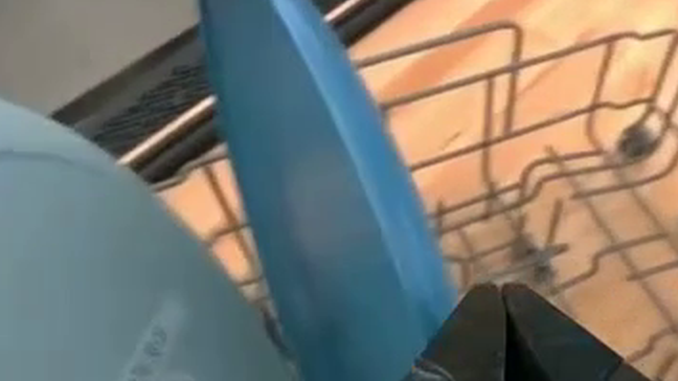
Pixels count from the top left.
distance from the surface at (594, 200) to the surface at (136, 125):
14 inches.
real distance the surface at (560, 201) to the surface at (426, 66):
7 inches.
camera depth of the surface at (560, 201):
17 inches.
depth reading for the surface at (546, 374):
3 inches.
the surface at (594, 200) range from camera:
17 inches.
